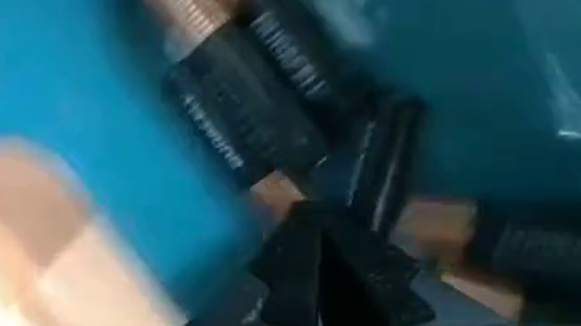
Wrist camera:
nearer item, point (x=497, y=191) vs point (x=379, y=314): Point (x=379, y=314)
measured distance point (x=80, y=54) to point (x=363, y=21): 6.5 cm
depth reading for point (x=363, y=21): 11.1 cm
point (x=489, y=282) to point (x=263, y=15) straight line: 7.7 cm
camera-to-point (x=80, y=54) distance: 11.7 cm
dist point (x=454, y=31) to point (x=497, y=191): 3.7 cm
point (x=263, y=15) camera depth: 10.8 cm
